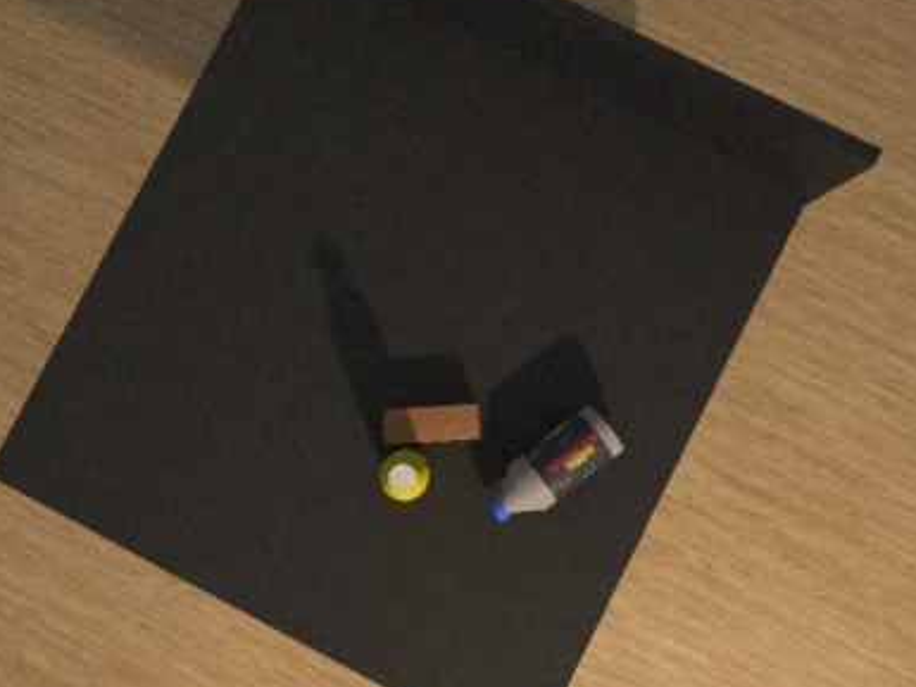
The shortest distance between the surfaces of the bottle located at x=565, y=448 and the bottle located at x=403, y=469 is 0.074 m.
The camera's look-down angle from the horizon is 85 deg.
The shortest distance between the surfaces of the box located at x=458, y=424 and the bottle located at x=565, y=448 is 0.048 m.
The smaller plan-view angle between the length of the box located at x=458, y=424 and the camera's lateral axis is 4 deg.
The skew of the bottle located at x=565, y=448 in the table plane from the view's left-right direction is 37 deg.
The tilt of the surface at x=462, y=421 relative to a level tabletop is 0 deg.
